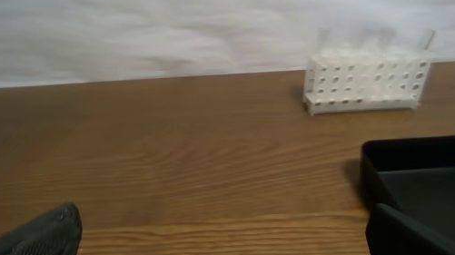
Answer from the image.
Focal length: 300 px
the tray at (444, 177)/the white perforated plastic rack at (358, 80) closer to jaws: The tray
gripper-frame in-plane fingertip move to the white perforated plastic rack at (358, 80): Right by 198 mm, down by 79 mm
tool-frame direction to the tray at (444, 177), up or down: Down
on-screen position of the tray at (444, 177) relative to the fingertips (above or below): Above
